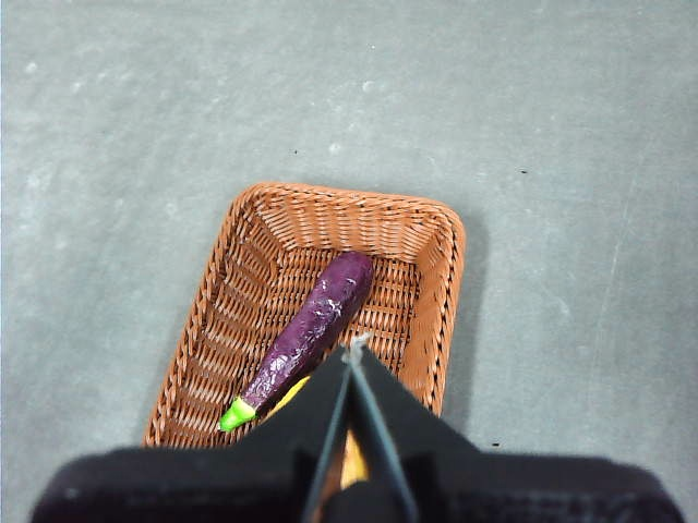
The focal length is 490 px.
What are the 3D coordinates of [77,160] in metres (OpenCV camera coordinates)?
(-0.298, -0.106, 0.528)

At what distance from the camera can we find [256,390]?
0.354 m

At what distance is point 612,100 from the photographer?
1.575 feet

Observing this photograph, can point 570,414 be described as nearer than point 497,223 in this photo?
Yes

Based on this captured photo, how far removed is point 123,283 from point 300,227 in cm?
17.9

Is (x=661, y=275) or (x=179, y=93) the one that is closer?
(x=661, y=275)

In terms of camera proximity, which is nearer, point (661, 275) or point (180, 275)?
point (661, 275)

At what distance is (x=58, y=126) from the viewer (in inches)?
21.73

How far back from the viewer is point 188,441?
351mm

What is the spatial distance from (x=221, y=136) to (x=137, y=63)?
16.3 cm

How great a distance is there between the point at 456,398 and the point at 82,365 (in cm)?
32.1

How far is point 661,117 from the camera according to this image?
466mm

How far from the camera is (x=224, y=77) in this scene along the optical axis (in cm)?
55.5

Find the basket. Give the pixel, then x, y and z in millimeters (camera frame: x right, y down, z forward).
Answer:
(431,245), at (59, -11, 395)

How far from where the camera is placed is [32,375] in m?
0.432

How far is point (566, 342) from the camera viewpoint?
15.42 inches

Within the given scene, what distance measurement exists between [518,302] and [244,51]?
41.3cm

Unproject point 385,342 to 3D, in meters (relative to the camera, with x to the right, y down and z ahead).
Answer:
(0.023, 0.068, 0.401)
